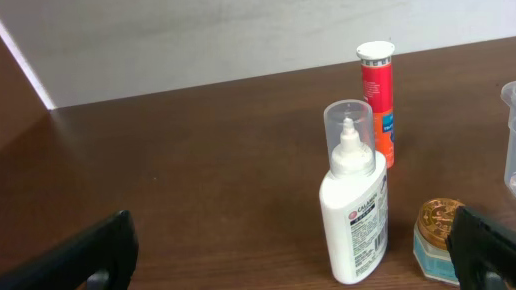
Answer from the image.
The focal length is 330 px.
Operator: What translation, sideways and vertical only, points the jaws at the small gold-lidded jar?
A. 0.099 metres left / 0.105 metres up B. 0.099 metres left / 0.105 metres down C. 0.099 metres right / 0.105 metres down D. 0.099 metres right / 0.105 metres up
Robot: C. 0.099 metres right / 0.105 metres down
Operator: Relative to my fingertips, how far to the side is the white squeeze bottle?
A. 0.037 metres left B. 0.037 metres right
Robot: B. 0.037 metres right
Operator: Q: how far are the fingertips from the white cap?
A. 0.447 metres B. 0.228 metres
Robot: B. 0.228 metres
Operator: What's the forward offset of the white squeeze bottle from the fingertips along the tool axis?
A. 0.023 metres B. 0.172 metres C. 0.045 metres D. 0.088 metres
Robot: D. 0.088 metres
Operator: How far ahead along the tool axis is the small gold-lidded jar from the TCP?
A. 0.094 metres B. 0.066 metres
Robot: A. 0.094 metres
